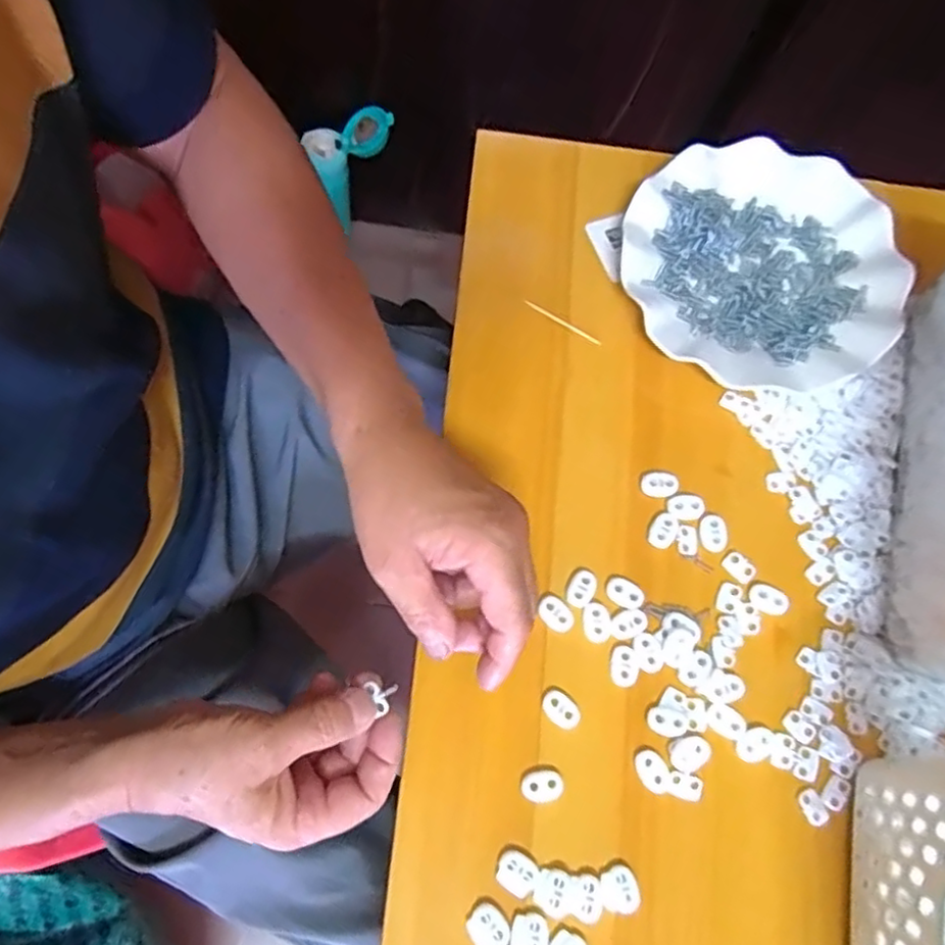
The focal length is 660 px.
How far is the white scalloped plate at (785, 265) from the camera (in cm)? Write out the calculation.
Edge pixels: (619, 268), (914, 268)
True size ≈ 19.8 cm
Apparent size = 914 - 619 = 295 px
Distance from the camera = focal length × true size / apparent size = 660 × 19.8 / 295 = 44.3 cm
